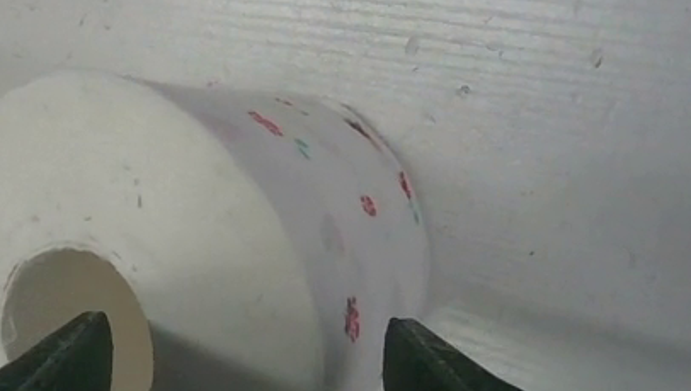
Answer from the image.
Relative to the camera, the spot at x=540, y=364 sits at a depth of 23.3 cm.
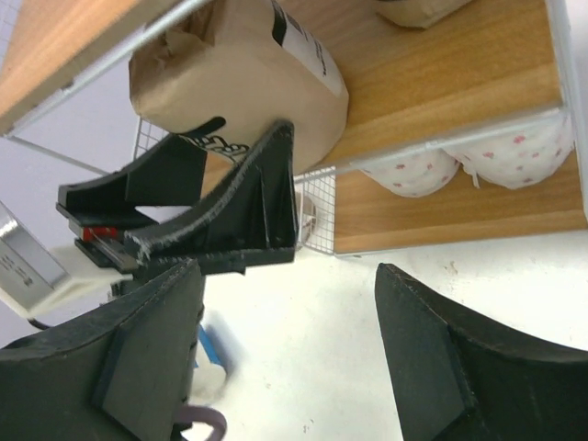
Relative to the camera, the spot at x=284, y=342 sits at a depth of 58.2 cm.
